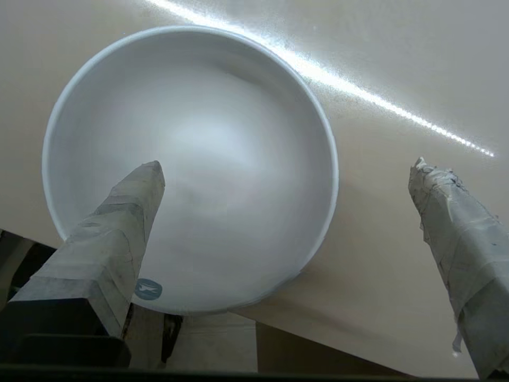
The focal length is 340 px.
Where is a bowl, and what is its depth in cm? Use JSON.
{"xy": [218, 148], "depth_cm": 18.8}
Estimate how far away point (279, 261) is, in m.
0.152
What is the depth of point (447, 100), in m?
0.196
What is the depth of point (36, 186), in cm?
18.9
